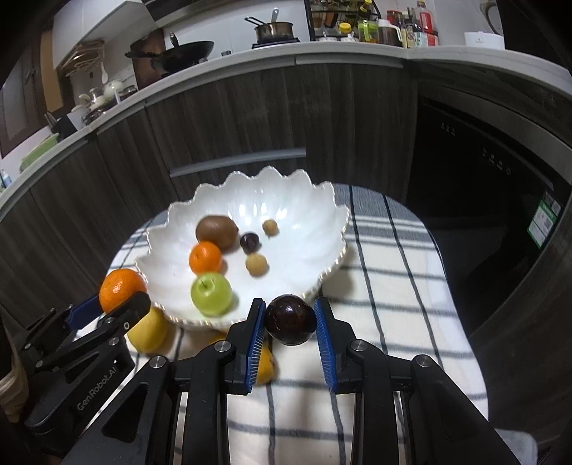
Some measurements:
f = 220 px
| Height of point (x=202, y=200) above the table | 5.4 cm |
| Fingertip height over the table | 10.8 cm |
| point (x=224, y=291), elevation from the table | 4.1 cm |
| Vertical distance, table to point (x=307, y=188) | 5.6 cm |
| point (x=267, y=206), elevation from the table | 2.4 cm |
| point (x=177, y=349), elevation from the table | 0.0 cm |
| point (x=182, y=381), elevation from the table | 15.3 cm |
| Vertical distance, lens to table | 22.3 cm |
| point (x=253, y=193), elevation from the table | 4.2 cm |
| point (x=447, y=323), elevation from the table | 0.0 cm |
